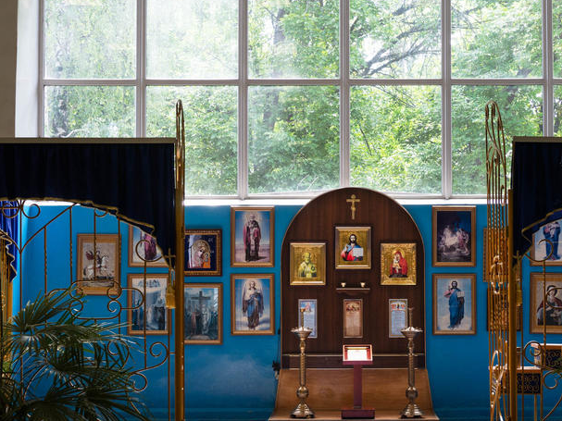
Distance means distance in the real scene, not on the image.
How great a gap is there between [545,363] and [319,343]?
2942 mm

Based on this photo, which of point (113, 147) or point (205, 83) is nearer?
point (113, 147)

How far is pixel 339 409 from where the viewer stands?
33.5 ft

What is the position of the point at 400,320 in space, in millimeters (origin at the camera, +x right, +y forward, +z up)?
(1357, 10422, -1253)

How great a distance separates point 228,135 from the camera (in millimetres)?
11044

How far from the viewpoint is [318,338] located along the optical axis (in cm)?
1048

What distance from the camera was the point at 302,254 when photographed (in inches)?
415

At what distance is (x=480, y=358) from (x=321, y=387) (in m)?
1.85

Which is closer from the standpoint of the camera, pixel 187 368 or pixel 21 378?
pixel 21 378

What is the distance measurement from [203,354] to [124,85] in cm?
330

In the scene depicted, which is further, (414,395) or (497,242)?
(414,395)

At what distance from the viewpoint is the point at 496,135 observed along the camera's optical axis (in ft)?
33.5

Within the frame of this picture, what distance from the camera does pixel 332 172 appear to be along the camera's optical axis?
10.9 m

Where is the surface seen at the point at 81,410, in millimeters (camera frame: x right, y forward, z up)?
(-1332, 6273, -1342)

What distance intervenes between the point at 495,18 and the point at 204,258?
4.45 m

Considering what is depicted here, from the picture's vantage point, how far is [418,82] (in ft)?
35.8

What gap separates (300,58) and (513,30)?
254 centimetres

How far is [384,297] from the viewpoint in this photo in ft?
34.4

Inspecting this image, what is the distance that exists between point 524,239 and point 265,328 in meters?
4.38

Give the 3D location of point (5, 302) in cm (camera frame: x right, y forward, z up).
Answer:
(-289, 993, -97)

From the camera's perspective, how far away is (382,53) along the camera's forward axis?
36.1 feet
